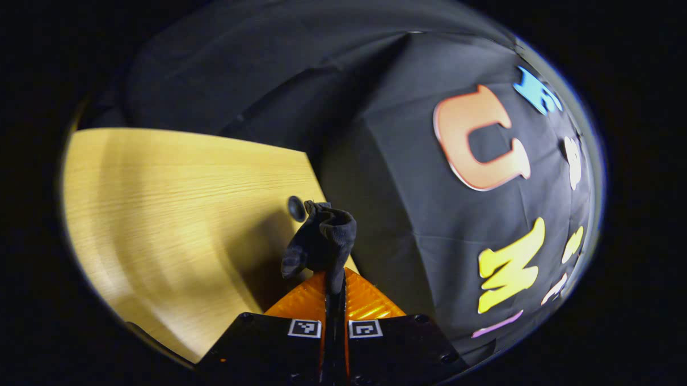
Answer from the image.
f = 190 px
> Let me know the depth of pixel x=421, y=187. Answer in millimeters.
Approximately 423 millimeters.
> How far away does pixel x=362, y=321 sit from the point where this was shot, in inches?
About 2.4 inches from the camera.
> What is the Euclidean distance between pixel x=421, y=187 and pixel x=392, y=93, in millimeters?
I get 286 millimeters.
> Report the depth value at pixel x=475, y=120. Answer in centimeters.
Around 36.3 centimeters.
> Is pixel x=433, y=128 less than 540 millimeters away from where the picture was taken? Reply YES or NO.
YES
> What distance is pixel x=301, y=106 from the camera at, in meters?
It's 0.451 meters away.
